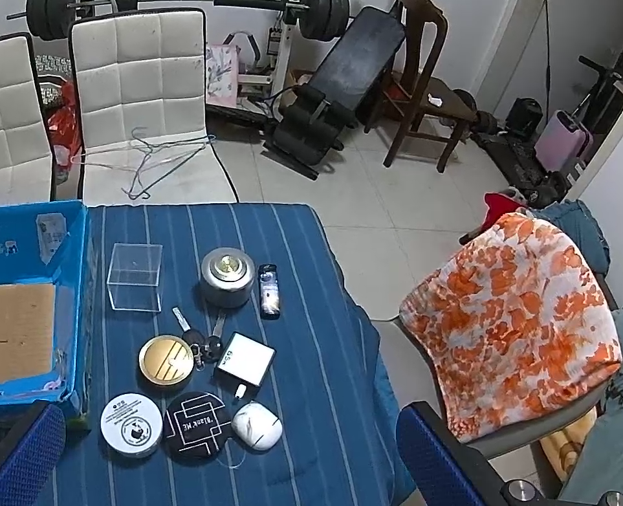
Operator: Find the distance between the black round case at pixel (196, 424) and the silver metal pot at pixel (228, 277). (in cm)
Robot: 18.1 cm
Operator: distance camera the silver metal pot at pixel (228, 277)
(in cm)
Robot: 47.8 cm
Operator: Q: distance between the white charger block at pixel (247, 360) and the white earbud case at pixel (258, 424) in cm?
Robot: 7.6 cm
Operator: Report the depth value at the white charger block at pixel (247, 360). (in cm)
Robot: 43.9 cm
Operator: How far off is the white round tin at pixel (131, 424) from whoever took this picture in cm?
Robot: 34.7 cm
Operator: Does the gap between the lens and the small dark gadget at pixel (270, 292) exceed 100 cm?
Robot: No
